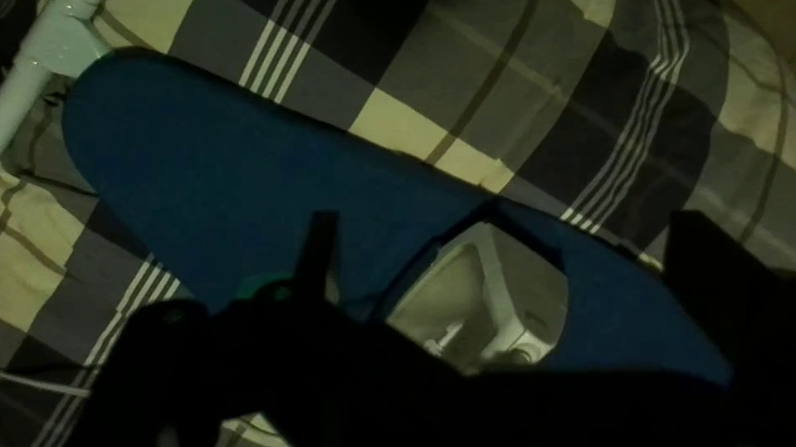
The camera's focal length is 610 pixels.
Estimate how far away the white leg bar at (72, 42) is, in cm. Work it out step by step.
Physical span ≈ 5.8 cm
Edge pixels: (36, 19), (96, 57)
Span in pixels = sqrt((96 - 36)^2 + (57 - 19)^2) = 71 px
Depth = focal length * physical span / span in pixels = 610 * 5.8 / 71 = 49.8 cm
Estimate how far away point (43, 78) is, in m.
0.519
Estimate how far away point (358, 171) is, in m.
0.511
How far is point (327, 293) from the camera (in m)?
0.127
